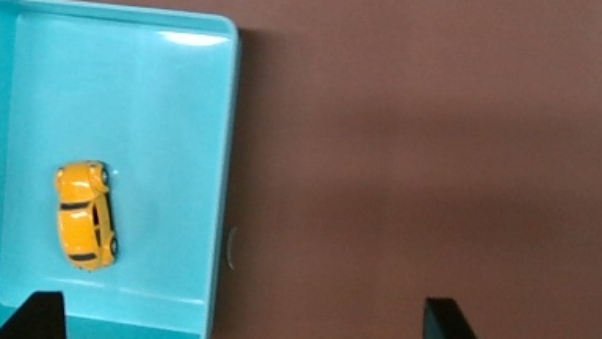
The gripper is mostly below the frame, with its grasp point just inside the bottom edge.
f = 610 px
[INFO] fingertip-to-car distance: 44.4 centimeters
